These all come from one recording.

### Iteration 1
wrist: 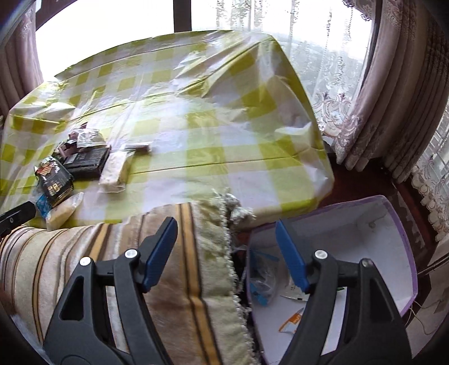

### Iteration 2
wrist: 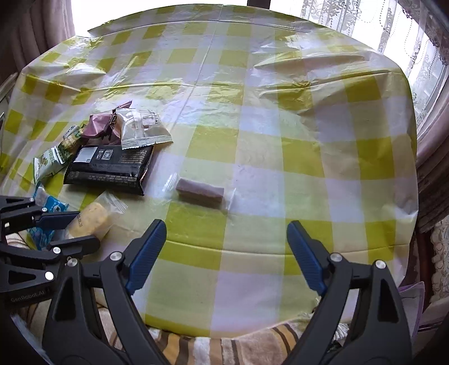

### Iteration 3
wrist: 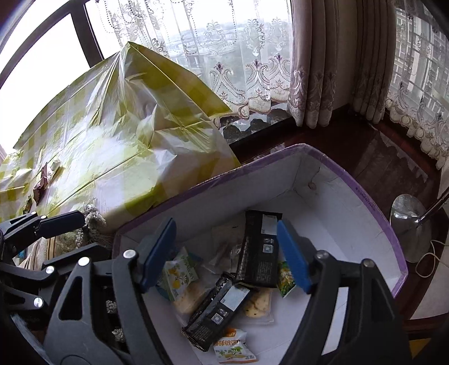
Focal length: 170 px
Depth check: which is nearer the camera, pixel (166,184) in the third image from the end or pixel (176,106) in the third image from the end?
pixel (166,184) in the third image from the end
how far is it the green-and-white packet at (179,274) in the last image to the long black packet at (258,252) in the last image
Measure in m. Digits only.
0.122
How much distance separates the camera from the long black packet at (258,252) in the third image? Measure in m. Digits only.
0.225
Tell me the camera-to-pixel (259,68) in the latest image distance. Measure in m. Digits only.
0.816
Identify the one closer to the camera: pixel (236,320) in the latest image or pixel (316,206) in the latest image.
pixel (236,320) in the latest image
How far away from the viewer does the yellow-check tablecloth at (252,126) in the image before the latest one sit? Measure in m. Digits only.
0.224
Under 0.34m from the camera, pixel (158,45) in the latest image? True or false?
false
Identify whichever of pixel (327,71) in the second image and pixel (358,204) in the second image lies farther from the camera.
pixel (327,71) in the second image
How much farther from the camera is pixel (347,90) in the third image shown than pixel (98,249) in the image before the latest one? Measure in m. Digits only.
0.850
